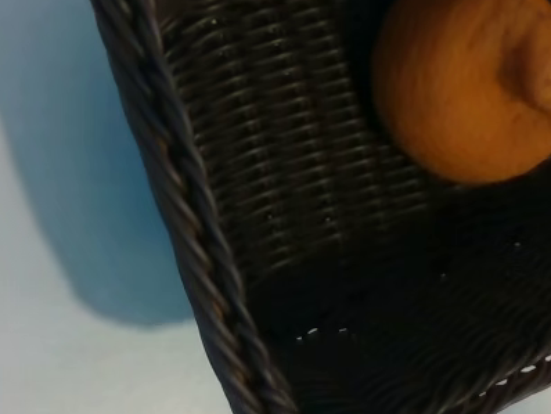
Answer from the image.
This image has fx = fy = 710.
measured depth of pixel (121, 126): 20 cm.
pixel (260, 223) camera range: 21 cm.
pixel (359, 255) distance from lens: 22 cm.
pixel (31, 375) camera distance: 20 cm.
pixel (21, 186) depth value: 19 cm.
dist pixel (76, 15) to pixel (359, 255): 11 cm.
straight-line distance pixel (260, 223) to pixel (21, 186): 7 cm.
